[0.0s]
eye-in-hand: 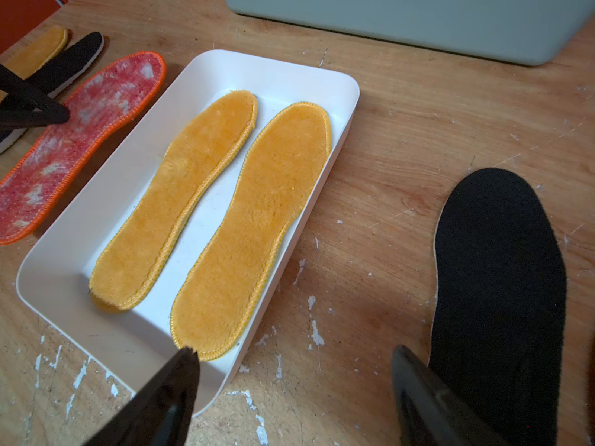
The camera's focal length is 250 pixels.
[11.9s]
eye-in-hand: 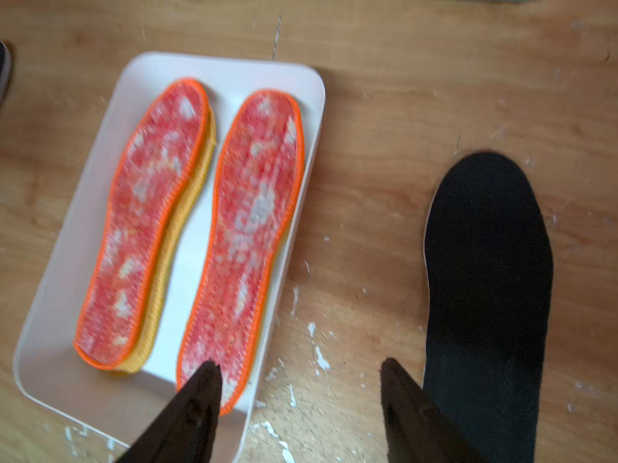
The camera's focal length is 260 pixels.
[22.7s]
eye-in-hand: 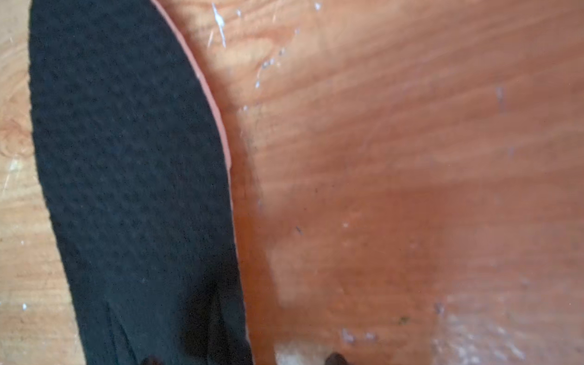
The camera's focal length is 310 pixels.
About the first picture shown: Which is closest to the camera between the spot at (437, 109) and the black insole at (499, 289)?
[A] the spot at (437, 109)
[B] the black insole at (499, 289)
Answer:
[B] the black insole at (499, 289)
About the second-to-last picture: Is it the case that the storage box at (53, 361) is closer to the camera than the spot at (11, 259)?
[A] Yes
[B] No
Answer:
[A] Yes
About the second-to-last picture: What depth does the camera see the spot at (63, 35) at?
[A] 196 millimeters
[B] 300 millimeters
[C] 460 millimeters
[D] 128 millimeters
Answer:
[B] 300 millimeters
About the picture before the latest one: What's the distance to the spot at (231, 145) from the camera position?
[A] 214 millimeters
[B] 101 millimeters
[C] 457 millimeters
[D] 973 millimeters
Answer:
[A] 214 millimeters
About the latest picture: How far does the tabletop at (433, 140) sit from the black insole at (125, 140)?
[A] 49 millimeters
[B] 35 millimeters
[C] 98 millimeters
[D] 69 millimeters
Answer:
[C] 98 millimeters
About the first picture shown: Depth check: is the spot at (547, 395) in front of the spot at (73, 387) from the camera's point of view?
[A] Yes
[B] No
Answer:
[A] Yes
